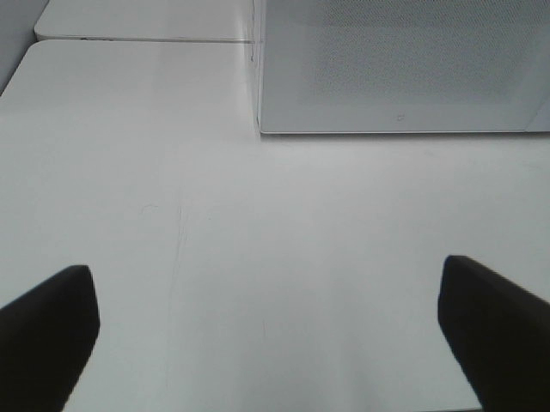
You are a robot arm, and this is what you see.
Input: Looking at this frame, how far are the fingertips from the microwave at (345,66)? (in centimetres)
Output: It measures 37.4 cm.
